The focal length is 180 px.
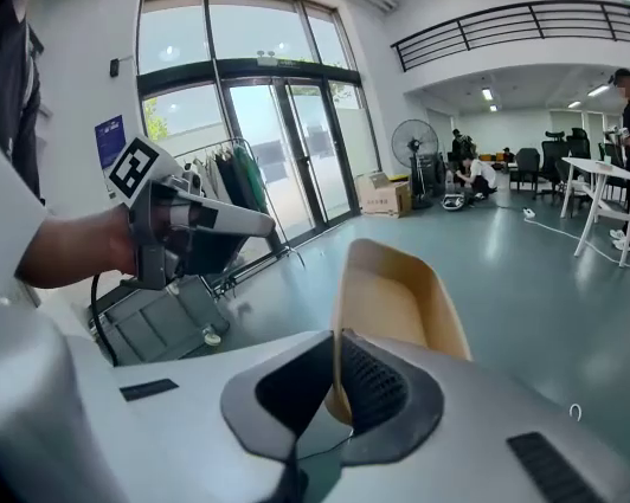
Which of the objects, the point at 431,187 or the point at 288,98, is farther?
the point at 431,187

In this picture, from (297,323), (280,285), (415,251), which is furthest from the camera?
(280,285)

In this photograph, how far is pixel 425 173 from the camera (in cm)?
267.3

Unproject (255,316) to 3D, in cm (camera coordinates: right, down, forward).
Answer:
(-50.4, 54.1, 144.5)

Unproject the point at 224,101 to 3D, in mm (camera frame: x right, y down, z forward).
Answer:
(-1085, -1677, 1587)

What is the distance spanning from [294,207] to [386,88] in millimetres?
3011

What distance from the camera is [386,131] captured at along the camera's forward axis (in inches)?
108.44

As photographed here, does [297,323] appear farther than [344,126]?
No

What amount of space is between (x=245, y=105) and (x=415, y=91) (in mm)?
3562

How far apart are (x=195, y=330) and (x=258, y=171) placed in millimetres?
1476

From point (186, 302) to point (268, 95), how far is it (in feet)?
8.267

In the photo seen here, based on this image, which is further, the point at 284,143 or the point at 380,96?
the point at 380,96

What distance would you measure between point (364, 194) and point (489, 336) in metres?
2.529

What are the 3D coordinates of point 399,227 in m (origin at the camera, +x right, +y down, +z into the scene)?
(1.077, -0.301, 2.112)

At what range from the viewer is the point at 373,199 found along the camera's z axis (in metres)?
2.631

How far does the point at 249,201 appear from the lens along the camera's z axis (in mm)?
1539

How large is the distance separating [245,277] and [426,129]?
3276 millimetres

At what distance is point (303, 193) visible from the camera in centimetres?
246.2

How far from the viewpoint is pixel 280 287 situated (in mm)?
1748

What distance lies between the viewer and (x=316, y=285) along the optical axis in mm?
1580

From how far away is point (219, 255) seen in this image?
222 mm

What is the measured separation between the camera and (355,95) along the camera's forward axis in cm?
261.2

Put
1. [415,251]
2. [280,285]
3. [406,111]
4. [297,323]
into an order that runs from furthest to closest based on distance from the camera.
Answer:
1. [406,111]
2. [280,285]
3. [415,251]
4. [297,323]
